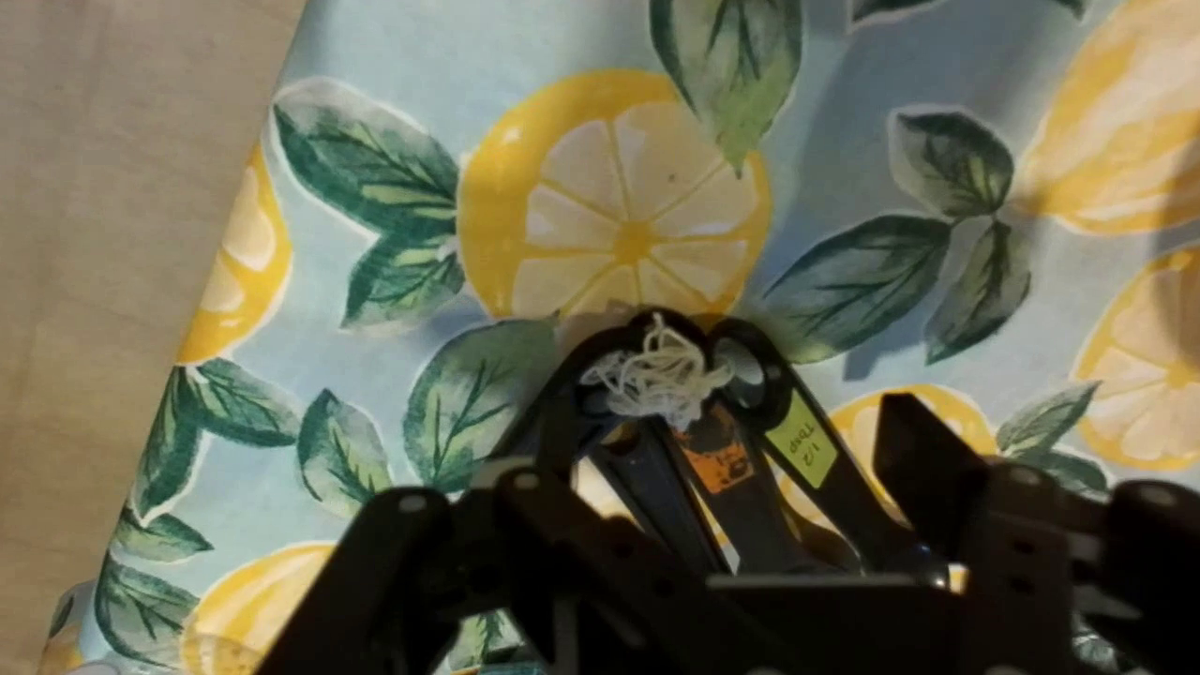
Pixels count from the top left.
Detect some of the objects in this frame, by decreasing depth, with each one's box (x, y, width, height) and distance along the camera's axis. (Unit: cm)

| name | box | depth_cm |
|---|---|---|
| black measuring spoon | [630, 309, 202, 264] | 19.1 |
| black measuring spoon | [709, 319, 239, 266] | 18.5 |
| lemon print tablecloth | [42, 0, 1158, 675] | 17.4 |
| white string | [581, 313, 152, 118] | 16.4 |

